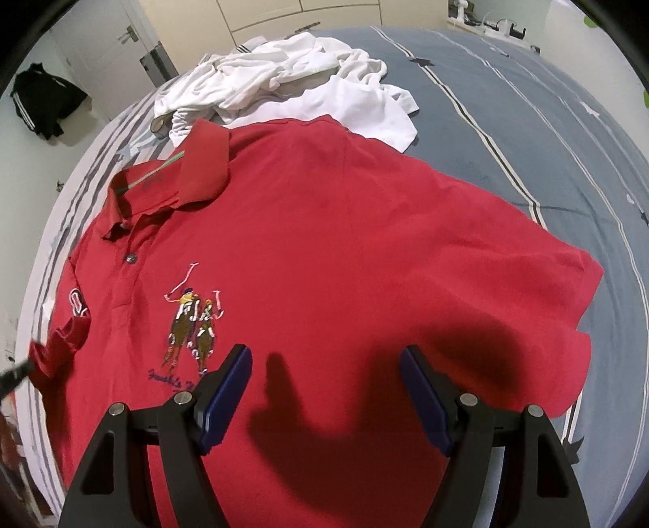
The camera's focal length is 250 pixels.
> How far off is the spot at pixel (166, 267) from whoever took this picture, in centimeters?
18
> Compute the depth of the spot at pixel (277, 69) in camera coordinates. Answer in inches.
8
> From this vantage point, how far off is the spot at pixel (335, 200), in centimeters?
18
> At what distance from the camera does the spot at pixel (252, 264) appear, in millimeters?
166
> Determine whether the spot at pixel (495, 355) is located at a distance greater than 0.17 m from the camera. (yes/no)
no
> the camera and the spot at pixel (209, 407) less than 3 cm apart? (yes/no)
no
